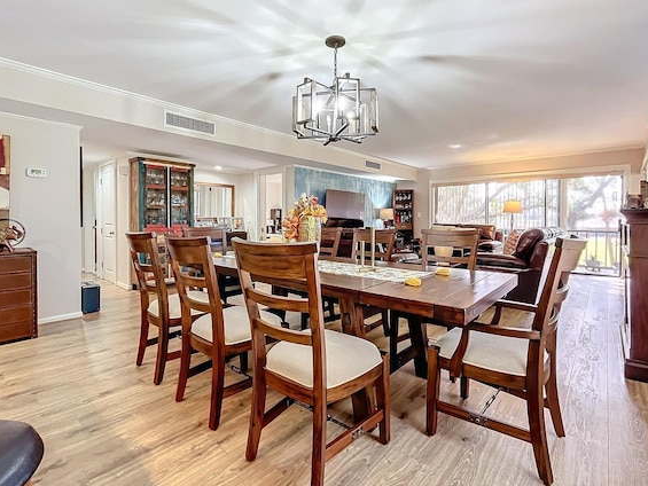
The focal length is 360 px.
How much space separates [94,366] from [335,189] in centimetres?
577

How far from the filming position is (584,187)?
756cm

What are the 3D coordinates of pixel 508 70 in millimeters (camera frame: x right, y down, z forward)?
(1689, -1577, 3315)

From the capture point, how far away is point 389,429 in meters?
1.76

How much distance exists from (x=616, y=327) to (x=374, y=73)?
3.47 metres

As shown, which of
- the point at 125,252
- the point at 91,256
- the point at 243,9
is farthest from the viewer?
the point at 91,256

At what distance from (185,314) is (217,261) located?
2.49ft

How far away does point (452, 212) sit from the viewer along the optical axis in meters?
9.28

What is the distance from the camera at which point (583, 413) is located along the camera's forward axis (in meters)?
2.02

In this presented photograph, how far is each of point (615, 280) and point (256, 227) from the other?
7.12 meters

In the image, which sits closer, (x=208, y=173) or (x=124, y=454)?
(x=124, y=454)

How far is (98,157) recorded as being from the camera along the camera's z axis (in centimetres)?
648

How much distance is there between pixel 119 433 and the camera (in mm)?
1844

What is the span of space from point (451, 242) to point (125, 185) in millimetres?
5468

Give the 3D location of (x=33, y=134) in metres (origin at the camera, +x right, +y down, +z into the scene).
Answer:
(-2.92, -1.09, 3.68)

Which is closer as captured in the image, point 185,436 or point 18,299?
point 185,436

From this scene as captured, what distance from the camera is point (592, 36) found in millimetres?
2705

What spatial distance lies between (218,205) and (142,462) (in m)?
7.88

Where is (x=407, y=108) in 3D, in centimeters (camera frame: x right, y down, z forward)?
(101, -162, 436)

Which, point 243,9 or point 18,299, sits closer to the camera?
point 243,9

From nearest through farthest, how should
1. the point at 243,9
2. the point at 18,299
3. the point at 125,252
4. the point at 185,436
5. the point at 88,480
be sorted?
1. the point at 88,480
2. the point at 185,436
3. the point at 243,9
4. the point at 18,299
5. the point at 125,252

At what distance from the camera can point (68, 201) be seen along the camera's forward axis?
396 cm

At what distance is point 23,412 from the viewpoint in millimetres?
2045
